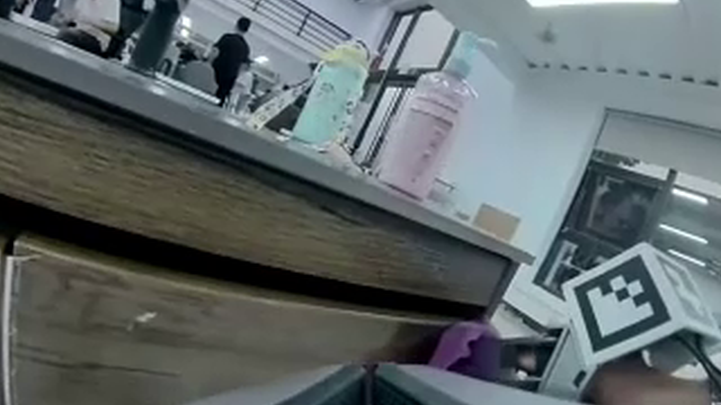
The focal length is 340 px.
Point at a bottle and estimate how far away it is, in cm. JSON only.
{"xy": [420, 145], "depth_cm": 34.0}
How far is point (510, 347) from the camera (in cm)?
24.3
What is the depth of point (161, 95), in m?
0.127
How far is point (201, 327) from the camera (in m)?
0.182
